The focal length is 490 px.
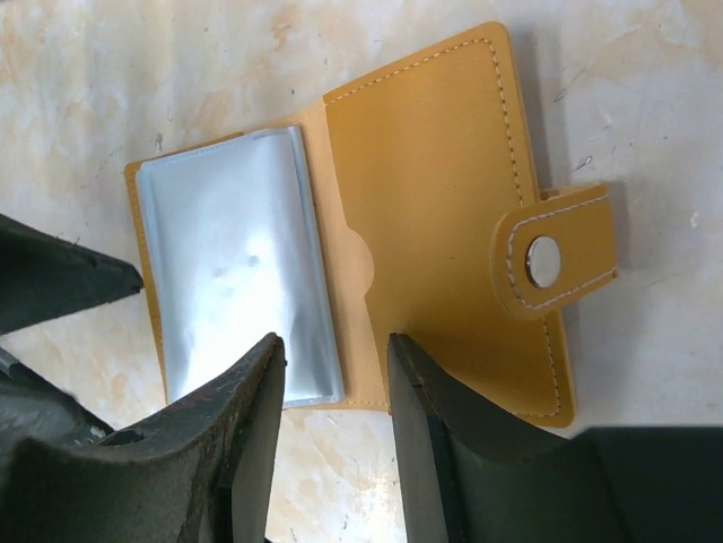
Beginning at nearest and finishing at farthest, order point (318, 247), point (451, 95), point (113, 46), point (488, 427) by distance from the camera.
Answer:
point (488, 427) < point (451, 95) < point (318, 247) < point (113, 46)

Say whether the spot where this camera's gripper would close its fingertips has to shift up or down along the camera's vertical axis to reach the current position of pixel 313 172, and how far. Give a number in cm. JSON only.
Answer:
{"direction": "up", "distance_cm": 5.5}

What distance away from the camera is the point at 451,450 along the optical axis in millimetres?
70

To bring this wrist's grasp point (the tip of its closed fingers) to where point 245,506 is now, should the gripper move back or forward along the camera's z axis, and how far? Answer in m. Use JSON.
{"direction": "back", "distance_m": 0.063}

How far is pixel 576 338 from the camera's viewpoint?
126 mm

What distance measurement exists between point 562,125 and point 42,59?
283 millimetres

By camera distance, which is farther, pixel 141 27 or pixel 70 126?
pixel 70 126

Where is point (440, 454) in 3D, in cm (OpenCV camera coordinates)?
(1.2, 2.8, 7.5)

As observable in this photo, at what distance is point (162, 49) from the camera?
8.11 inches

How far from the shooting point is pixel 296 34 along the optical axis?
0.164 meters

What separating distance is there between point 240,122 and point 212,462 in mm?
148

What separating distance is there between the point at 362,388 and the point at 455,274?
2.25 inches

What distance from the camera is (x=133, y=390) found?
10.32 inches

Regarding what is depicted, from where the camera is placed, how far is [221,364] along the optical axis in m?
0.174

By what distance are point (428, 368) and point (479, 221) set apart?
0.138 ft

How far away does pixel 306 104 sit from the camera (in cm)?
16.6

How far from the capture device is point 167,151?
0.701ft

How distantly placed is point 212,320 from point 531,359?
0.110m

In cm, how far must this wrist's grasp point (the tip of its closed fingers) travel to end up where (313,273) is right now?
2.8

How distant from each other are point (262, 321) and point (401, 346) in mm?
60

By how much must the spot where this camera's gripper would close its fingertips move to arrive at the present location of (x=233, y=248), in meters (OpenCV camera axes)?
(-0.038, -0.029, 0.021)

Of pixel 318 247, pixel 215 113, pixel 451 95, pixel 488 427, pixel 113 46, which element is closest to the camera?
pixel 488 427

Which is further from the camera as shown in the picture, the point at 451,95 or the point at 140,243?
the point at 140,243

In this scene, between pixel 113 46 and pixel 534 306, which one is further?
pixel 113 46

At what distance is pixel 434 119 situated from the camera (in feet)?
0.431

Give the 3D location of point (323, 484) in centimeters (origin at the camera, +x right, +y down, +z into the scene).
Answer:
(-1.5, 8.3, 18.8)

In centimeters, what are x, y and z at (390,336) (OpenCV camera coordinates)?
(0.8, 1.9, 14.2)
